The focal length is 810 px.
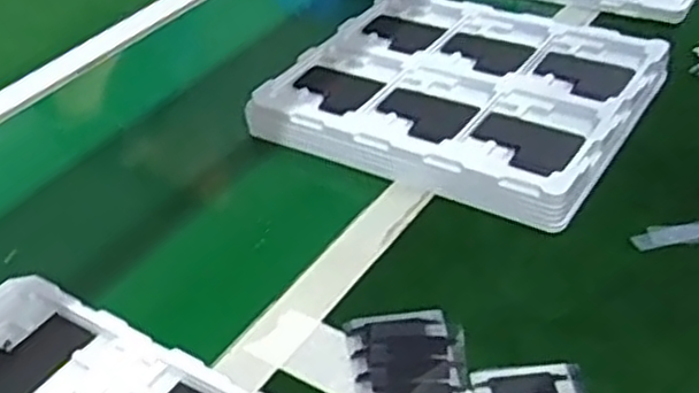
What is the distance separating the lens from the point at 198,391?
0.55 metres

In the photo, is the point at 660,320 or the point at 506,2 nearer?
the point at 660,320

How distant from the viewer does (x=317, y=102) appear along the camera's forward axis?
2.579 ft

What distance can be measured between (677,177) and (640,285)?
0.15 m

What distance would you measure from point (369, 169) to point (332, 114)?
0.06m

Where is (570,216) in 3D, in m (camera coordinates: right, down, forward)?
(0.177, 0.016, 0.648)

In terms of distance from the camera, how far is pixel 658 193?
2.273 feet

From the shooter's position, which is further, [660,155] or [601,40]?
[601,40]

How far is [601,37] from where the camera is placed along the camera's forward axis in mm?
826

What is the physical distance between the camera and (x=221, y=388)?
0.54m

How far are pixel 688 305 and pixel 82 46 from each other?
70.4 cm

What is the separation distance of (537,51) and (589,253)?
286 mm

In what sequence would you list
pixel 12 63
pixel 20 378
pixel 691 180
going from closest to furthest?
pixel 20 378
pixel 691 180
pixel 12 63

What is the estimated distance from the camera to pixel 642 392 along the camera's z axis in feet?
1.76

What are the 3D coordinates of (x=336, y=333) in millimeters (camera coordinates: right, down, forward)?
(-10, 100, 584)

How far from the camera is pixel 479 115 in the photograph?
29.88 inches

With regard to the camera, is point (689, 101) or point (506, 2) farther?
point (506, 2)

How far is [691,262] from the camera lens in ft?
2.07

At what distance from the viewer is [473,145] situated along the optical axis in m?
0.71

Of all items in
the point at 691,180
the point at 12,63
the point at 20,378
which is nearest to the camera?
the point at 20,378

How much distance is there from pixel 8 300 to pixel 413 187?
344 mm

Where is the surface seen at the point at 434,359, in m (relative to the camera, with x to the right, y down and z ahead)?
(0.059, 0.114, 0.561)

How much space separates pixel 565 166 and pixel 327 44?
31.6 cm
